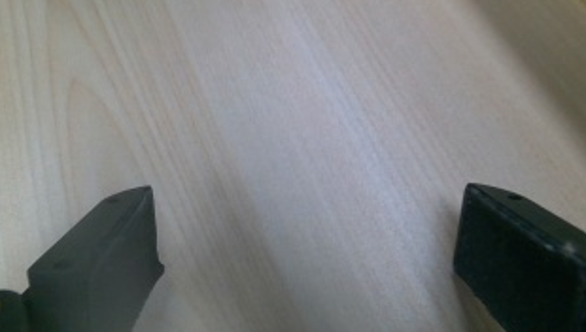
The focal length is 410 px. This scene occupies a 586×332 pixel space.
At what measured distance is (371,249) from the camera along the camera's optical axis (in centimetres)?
10.6

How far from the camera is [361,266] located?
0.344ft

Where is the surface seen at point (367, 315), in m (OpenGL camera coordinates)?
(0.018, -0.037, -0.101)

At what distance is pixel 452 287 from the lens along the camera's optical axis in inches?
4.00

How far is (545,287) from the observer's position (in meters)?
0.07

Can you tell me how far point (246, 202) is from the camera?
113mm

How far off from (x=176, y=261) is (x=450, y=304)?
7.1 centimetres

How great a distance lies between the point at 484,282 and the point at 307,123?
0.204 ft

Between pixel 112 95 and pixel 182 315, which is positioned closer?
pixel 182 315

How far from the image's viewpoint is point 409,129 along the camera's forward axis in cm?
11.7

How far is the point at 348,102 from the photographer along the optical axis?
0.398ft

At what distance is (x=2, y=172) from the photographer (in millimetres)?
122

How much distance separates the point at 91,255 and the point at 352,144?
75 millimetres

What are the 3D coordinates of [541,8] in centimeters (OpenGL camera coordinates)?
(7.3, 4.6, -12.7)

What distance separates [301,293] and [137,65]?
0.290 feet

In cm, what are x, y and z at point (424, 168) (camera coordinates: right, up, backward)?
(3.5, -0.1, -11.3)

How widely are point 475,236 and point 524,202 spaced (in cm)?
1.1

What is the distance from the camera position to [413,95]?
0.396 feet
